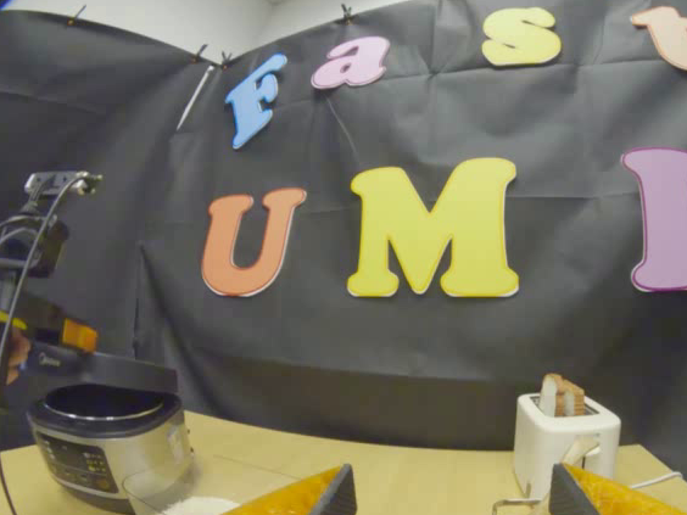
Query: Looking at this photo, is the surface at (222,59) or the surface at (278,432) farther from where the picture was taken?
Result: The surface at (222,59)
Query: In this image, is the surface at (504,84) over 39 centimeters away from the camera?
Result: Yes
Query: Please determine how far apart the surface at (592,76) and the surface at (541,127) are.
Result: 19.6 centimeters
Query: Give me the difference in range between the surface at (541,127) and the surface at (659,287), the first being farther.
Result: 17.4 centimeters
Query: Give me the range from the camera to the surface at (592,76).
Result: 65.6 centimeters
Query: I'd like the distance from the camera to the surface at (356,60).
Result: 101.6 centimeters
